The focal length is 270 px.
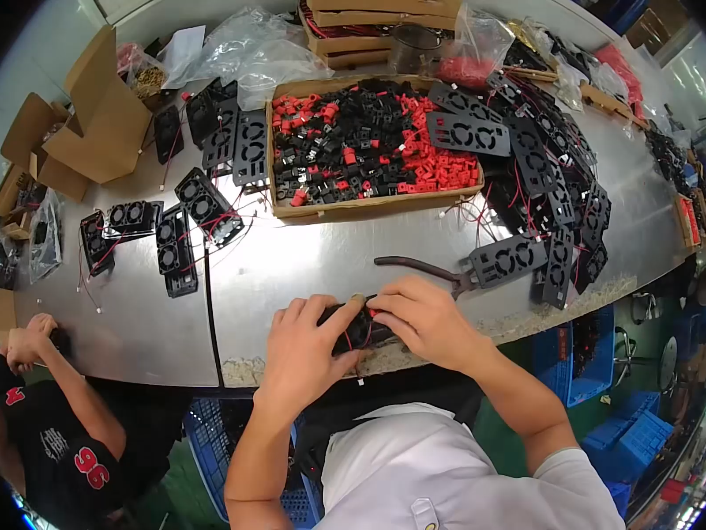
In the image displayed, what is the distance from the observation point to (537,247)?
35.2 centimetres

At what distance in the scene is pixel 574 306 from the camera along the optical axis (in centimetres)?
36.3

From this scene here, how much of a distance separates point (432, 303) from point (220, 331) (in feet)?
0.929

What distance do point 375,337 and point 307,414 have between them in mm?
381

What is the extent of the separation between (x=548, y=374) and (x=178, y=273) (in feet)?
4.731

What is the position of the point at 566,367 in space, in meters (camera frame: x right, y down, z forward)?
(0.938, 0.450, 0.853)

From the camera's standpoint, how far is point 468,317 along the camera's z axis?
0.357m

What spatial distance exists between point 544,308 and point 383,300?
11.67 inches

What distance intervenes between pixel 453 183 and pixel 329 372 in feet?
0.995

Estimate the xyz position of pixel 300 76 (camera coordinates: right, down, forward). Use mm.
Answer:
(-92, -320, 372)

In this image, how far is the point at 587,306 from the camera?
0.364 m

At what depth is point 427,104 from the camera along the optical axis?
371 millimetres

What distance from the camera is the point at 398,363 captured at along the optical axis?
1.123 ft

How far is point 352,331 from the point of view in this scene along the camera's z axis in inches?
12.12

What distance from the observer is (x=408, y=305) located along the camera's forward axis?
270mm

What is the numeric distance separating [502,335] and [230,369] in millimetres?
400

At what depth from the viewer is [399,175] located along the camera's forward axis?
0.360 m

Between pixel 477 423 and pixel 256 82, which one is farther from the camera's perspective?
pixel 477 423

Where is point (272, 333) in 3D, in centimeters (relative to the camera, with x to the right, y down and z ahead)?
(-9.1, 7.7, 28.9)
